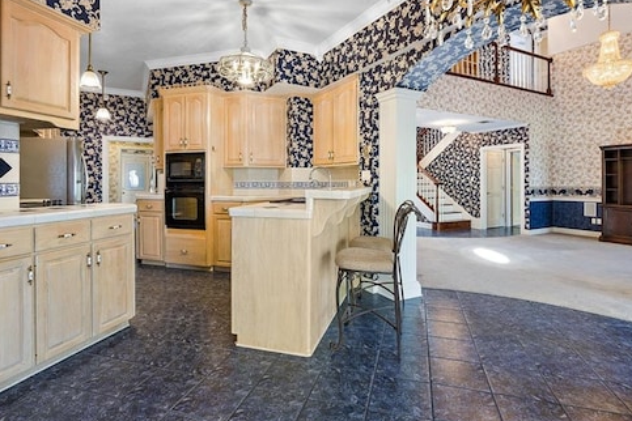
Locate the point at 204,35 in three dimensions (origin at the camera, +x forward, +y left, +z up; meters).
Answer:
(3.96, 1.28, 2.02)

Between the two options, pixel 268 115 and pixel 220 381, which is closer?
pixel 220 381

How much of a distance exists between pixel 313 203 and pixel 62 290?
1610 mm

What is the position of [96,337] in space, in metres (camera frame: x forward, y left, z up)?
(2.52, 1.51, -0.87)

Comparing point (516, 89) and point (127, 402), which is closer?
point (127, 402)

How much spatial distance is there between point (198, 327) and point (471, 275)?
10.5 ft

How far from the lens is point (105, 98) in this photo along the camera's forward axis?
6.21m

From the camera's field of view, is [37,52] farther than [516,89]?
No

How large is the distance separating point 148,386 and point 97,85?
3329 millimetres

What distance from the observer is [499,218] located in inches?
362

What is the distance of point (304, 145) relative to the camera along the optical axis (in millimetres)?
4887

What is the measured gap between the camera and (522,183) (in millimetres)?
8015

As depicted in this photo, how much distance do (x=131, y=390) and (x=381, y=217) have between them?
2.49m

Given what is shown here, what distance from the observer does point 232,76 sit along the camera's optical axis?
3227 millimetres

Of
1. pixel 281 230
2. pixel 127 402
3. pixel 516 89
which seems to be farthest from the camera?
pixel 516 89

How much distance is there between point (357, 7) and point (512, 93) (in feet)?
18.2

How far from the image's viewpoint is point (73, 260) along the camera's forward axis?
2246 millimetres

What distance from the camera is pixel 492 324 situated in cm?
291

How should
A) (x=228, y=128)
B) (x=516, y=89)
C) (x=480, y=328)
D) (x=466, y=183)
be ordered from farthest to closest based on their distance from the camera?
1. (x=466, y=183)
2. (x=516, y=89)
3. (x=228, y=128)
4. (x=480, y=328)

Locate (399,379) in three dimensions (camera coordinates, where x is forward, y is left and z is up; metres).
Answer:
(2.11, -0.47, -0.95)

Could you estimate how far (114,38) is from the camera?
13.3ft

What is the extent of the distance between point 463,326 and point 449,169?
723 cm

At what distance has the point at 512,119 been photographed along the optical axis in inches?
287
